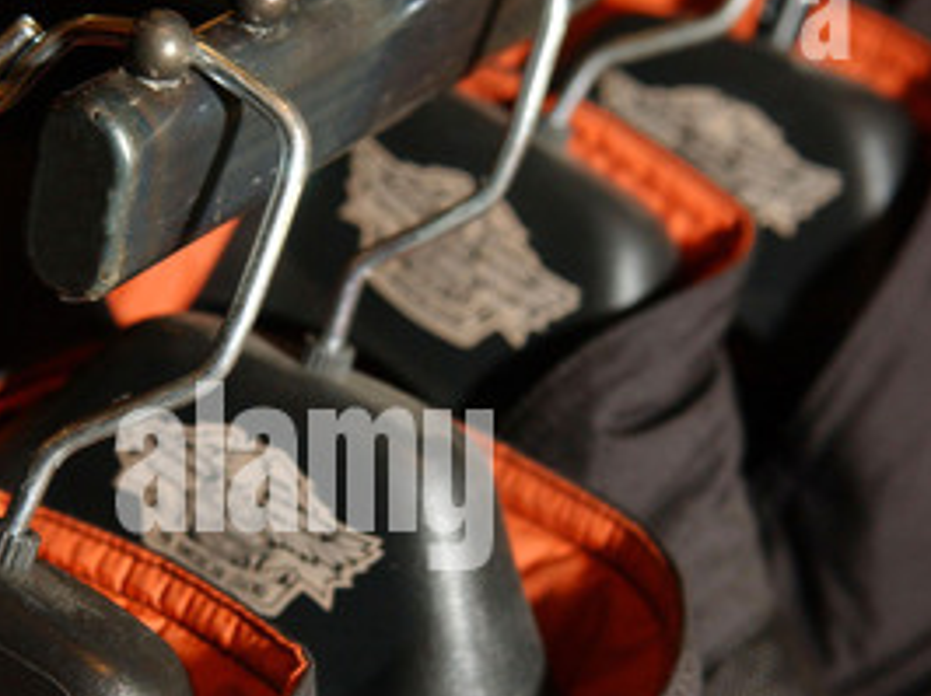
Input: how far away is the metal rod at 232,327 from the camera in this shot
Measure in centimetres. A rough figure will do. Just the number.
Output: 42
